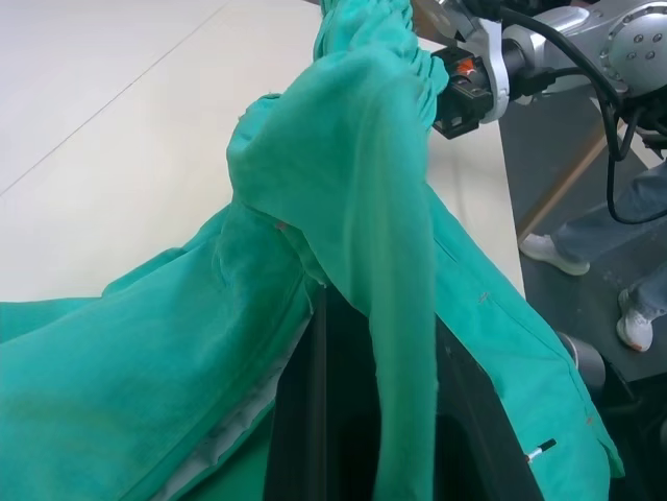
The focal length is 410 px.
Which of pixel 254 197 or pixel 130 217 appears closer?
pixel 254 197

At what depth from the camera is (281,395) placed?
0.209 feet

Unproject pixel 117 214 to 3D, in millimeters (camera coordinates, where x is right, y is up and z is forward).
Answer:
(-143, 25, 273)

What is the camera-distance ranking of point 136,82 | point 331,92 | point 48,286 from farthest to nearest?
point 136,82, point 48,286, point 331,92

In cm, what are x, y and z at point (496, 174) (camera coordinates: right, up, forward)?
(15.9, 7.5, 39.9)

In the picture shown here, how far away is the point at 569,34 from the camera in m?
0.278

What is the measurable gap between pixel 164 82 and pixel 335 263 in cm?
38.7

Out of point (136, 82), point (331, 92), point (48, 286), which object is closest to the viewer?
point (331, 92)

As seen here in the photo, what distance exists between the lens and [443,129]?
303 mm

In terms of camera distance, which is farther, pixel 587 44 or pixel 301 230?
pixel 587 44

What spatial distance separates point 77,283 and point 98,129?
15.2 centimetres

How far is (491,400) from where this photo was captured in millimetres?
65

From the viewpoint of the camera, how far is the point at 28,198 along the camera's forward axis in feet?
0.874

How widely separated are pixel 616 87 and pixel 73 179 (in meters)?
0.388

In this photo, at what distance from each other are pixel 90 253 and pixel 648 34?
1.248 feet

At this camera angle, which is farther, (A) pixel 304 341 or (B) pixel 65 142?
(B) pixel 65 142

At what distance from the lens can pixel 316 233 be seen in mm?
72

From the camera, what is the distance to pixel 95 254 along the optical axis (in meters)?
0.249

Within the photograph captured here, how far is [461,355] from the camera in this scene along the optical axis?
0.230 feet

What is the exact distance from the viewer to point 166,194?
29.3 centimetres

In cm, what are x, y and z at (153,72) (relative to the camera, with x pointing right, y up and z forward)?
(-17.1, 17.2, 39.1)

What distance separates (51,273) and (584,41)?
14.59 inches

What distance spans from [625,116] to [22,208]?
16.62 inches
